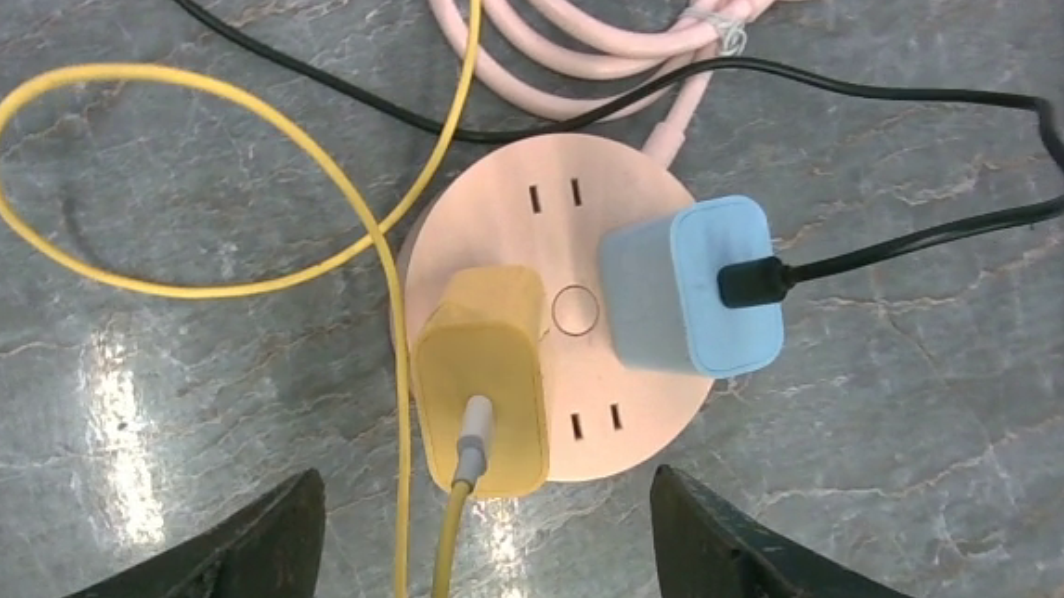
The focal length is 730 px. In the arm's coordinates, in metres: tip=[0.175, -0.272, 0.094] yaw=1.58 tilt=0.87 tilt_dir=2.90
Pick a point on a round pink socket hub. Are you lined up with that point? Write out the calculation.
Round pink socket hub: pixel (582, 234)
Going straight down, the gripper lands at: (471, 485)
Offset right in the image ≈ 0.044 m
Offset up in the image ≈ 0.065 m
Image right, in the arm's axes = (cos(yaw), sin(yaw)) = (cos(1.58), sin(1.58)) = (-0.009, 1.000)
Image up, in the arm's axes = (-sin(yaw), cos(yaw)) = (-1.000, -0.009)
Move = offset right × image right + offset up × image up = 0.044 × (-0.009, 1.000) + 0.065 × (-1.000, -0.009) = (-0.065, 0.043) m
New position = tip + move = (0.175, -0.272) + (-0.065, 0.043) = (0.110, -0.229) m
Length of the move = √((-0.065)² + 0.043²) = 0.078 m
Lined up (within 0.02 m)? 0.078 ≥ 0.02, so no
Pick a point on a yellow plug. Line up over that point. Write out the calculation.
Yellow plug: pixel (481, 400)
Going straight down, the gripper lands at: (471, 485)
Offset right in the image ≈ 0.000 m
Offset up in the image ≈ 0.019 m
Image right, in the arm's axes = (cos(yaw), sin(yaw)) = (cos(1.58), sin(1.58)) = (-0.009, 1.000)
Image up, in the arm's axes = (-sin(yaw), cos(yaw)) = (-1.000, -0.009)
Move = offset right × image right + offset up × image up = 0.000 × (-0.009, 1.000) + 0.019 × (-1.000, -0.009) = (-0.019, 0.000) m
New position = tip + move = (0.175, -0.272) + (-0.019, 0.000) = (0.156, -0.272) m
Length of the move = √((-0.019)² + 0.000²) = 0.019 m
Lined up already (within 0.02 m)? 0.019 < 0.02, so yes
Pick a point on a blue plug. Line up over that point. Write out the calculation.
Blue plug: pixel (689, 311)
Going straight down, the gripper lands at: (471, 485)
Offset right in the image ≈ 0.053 m
Offset up in the image ≈ 0.040 m
Image right, in the arm's axes = (cos(yaw), sin(yaw)) = (cos(1.58), sin(1.58)) = (-0.009, 1.000)
Image up, in the arm's axes = (-sin(yaw), cos(yaw)) = (-1.000, -0.009)
Move = offset right × image right + offset up × image up = 0.053 × (-0.009, 1.000) + 0.040 × (-1.000, -0.009) = (-0.040, 0.053) m
New position = tip + move = (0.175, -0.272) + (-0.040, 0.053) = (0.135, -0.219) m
Length of the move = √((-0.040)² + 0.053²) = 0.066 m
Lined up already (within 0.02 m)? 0.066 ≥ 0.02, so no
